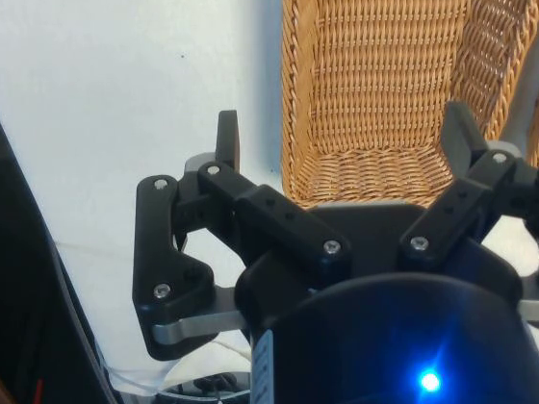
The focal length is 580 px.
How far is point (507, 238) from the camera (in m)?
0.749
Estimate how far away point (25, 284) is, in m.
1.315
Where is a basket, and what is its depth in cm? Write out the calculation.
Pixel: (390, 37)
Endpoints: (282, 82), (515, 82)
Apparent span = 515 - 282 = 233 px
True span ≈ 19.7 cm
Depth = focal length × true span / apparent span = 580 × 19.7 / 233 = 49.0 cm
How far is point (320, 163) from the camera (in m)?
0.608
